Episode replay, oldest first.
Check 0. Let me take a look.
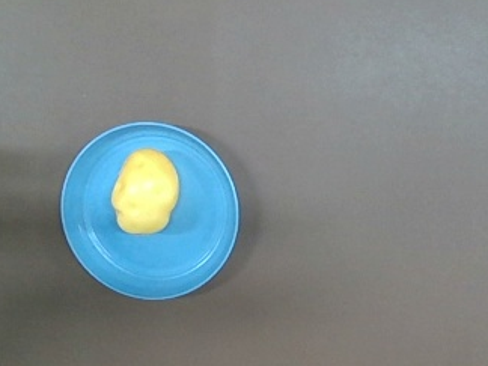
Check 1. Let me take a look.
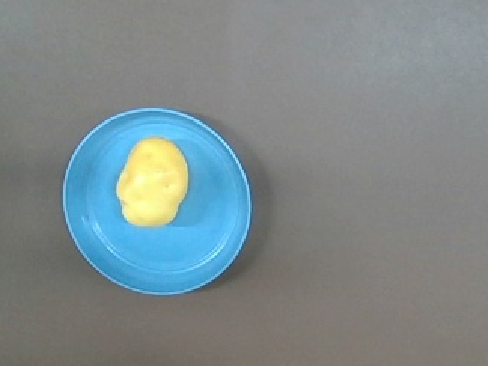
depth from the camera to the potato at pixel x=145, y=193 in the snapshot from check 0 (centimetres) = 61.0
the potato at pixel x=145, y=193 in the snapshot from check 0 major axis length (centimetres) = 9.4
